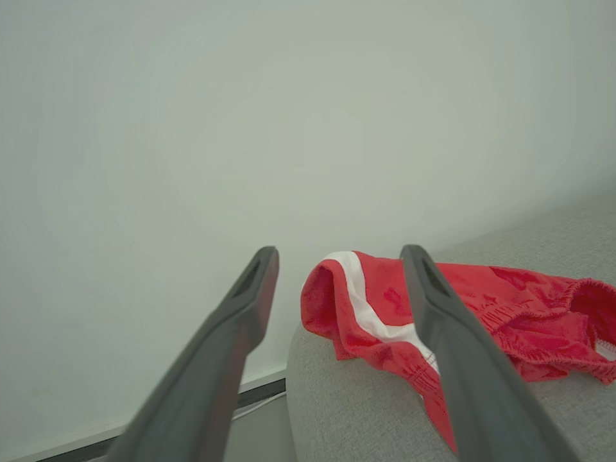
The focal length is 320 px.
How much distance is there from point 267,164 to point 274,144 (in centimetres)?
2.5

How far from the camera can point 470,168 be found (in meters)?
0.43

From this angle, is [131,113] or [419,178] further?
[419,178]

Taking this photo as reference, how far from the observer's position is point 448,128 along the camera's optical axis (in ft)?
1.33

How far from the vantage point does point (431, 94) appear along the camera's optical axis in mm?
389

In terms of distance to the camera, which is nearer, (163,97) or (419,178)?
(163,97)

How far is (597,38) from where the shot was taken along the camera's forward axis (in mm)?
388

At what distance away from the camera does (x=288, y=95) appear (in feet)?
1.20

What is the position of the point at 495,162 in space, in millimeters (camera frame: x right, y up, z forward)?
(265, 96, 432)

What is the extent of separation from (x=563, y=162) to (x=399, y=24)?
1.062 ft

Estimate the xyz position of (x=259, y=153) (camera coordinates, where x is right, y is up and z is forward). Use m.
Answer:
(-0.056, 0.092, 0.386)

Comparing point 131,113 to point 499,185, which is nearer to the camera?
point 131,113

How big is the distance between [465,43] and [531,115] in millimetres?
141

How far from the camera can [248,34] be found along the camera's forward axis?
1.124 feet

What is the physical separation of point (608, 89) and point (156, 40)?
0.59 m

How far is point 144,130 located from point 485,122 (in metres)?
0.42

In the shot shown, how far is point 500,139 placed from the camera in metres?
0.42

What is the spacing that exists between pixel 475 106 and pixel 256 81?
278 mm

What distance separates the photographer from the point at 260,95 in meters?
0.36

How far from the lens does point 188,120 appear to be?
362mm

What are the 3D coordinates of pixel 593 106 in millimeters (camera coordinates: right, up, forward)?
(411, 180, 421)
